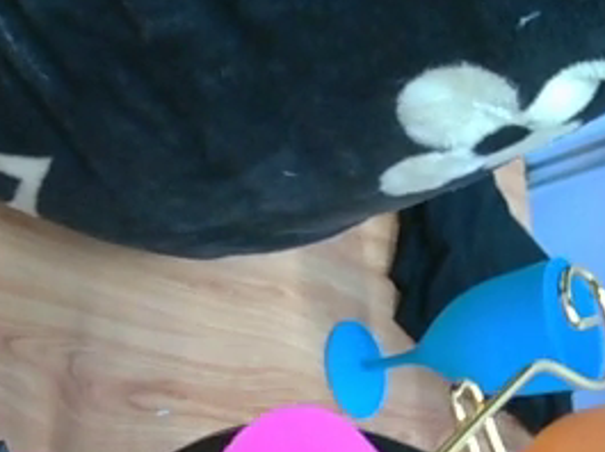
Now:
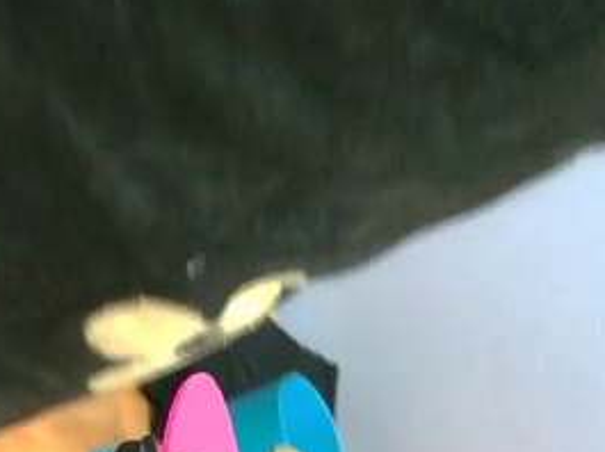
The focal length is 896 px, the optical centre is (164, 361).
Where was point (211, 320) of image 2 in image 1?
[523, 110]
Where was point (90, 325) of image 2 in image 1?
[405, 96]
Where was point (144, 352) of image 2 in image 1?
[450, 141]
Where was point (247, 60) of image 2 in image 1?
out of view
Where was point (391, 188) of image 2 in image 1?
out of view
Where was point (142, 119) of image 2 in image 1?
out of view
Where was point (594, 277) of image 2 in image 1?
out of view
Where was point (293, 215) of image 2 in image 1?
out of view
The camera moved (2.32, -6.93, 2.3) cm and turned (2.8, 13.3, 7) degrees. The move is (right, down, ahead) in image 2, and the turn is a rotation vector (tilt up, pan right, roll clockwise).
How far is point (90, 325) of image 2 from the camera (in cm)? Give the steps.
Same point in image 1: (405, 96)
Lens distortion: small
Corrected for the turn = (405, 96) rotated by (-2.8, -13.3, -7) degrees = (161, 136)
Parallax in y = 136 - 325 = -189 px
Pixels from centre = 136 - 361 = -225 px
Depth = (focal length · move down - pixels from centre · move ahead) / parallax = (896 · (-6.93) - (-225) · 2.3) / (-189) = (-6209.28 - (-517.5)) / (-189) = -5691.78 / (-189) = 30.1 cm
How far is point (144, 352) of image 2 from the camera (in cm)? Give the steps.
Same point in image 1: (450, 141)
Lens distortion: small
Corrected for the turn = (450, 141) rotated by (-2.8, -13.3, -7) degrees = (207, 176)
Parallax in y = 176 - 352 = -176 px
Pixels from centre = 176 - 361 = -185 px
Depth = (focal length · move down - pixels from centre · move ahead) / parallax = (896 · (-6.93) - (-185) · 2.3) / (-176) = (-6209.28 - (-425.5)) / (-176) = -5783.78 / (-176) = 32.9 cm
